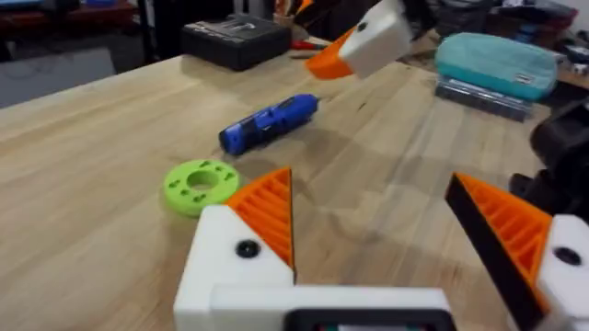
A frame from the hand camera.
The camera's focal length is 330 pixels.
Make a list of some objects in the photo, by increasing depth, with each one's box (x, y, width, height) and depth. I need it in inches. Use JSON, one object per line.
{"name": "green plastic ring", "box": [163, 160, 77, 56], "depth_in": 15.2}
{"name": "blue electric screwdriver", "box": [219, 94, 99, 61], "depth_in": 19.7}
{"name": "black plastic case", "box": [181, 14, 110, 57], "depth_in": 27.4}

